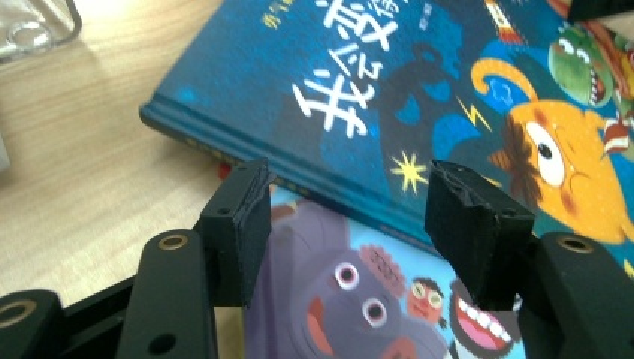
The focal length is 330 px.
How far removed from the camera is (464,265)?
81 millimetres

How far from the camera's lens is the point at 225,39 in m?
0.133

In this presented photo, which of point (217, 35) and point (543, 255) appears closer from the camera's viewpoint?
point (543, 255)

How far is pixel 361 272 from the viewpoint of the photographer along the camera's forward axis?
11.9 cm

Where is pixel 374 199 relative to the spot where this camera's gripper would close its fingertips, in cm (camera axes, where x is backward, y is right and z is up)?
(-1.4, 1.2, -0.6)

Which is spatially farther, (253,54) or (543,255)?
(253,54)

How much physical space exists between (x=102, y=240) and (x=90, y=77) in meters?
0.073

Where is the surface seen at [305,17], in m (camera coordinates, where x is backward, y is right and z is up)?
(-0.151, -0.005, 0.076)

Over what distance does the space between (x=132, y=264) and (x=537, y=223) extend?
166 mm

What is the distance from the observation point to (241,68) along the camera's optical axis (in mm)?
129

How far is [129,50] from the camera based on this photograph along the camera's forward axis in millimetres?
150

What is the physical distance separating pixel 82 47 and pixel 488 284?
180mm

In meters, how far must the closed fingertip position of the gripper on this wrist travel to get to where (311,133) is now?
0.028

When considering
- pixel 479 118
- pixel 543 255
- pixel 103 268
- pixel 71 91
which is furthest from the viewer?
pixel 479 118

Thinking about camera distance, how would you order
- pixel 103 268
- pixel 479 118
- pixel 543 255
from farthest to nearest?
pixel 479 118
pixel 103 268
pixel 543 255

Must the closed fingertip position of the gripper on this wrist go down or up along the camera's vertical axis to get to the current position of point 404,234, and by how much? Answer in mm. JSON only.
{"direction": "down", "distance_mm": 19}

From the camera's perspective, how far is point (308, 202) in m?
0.123

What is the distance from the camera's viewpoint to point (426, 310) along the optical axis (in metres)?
0.120

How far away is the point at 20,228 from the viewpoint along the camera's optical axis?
111 mm

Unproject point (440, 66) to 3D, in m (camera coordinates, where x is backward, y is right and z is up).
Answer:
(-0.164, 0.062, 0.057)

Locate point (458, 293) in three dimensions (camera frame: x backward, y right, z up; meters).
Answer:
(-0.127, 0.055, -0.045)

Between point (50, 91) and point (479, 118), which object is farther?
point (479, 118)

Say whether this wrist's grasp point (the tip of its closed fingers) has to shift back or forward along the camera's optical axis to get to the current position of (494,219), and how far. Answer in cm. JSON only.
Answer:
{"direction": "back", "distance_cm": 4.2}

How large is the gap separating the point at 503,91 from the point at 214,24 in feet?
0.481

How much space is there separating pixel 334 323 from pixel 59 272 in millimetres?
95

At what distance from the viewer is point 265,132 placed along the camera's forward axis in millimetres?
121

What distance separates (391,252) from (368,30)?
107 mm
